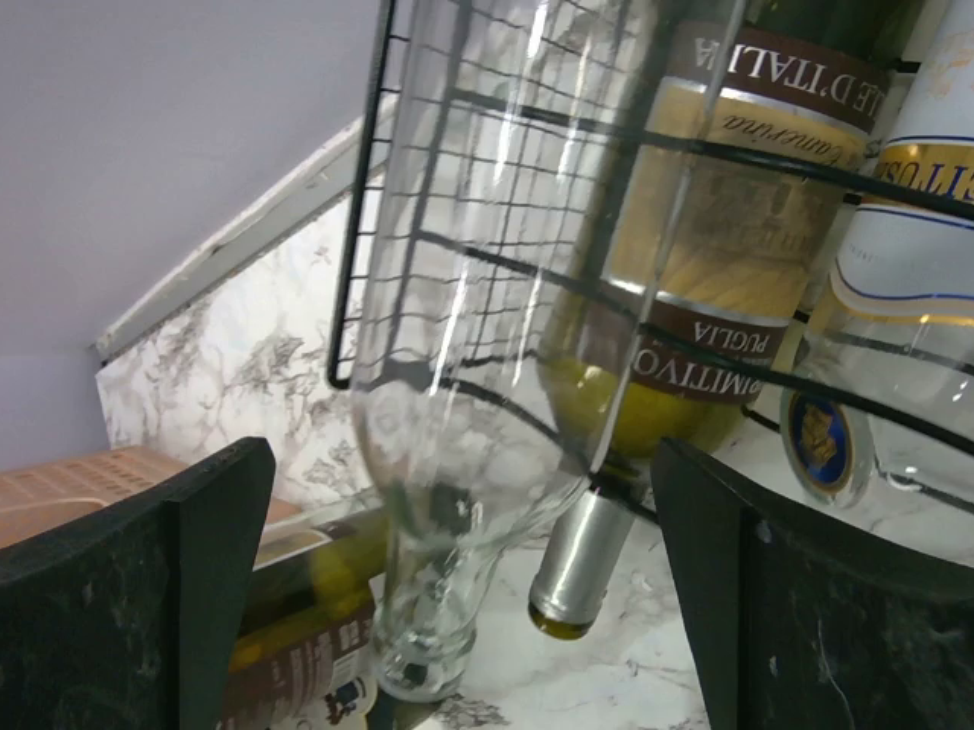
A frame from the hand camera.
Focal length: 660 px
how far is the wine bottle at <970, 318> off the gripper centerline, left or right?
Something like 102 millimetres to the right.
Ignoring left-right and up-down, how far ahead of the fingers along the tool axis is the wine bottle at <970, 318>?
Approximately 11 millimetres.
